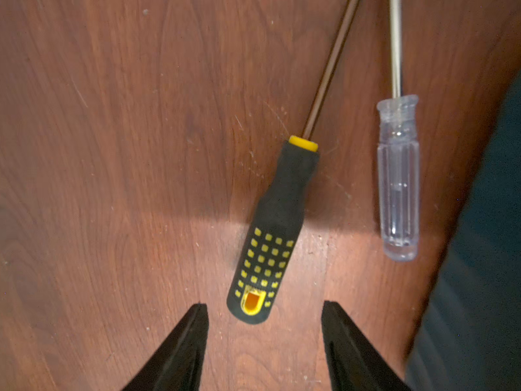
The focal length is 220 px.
To get the tool pointing straight at the black screwdriver at (276, 230), which way do I go and by how much?
Answer:
Right by 0.1 inches, up by 1.1 inches.
How far from the camera would you say the black screwdriver at (276, 230) is?
Answer:
Approximately 4.1 inches.
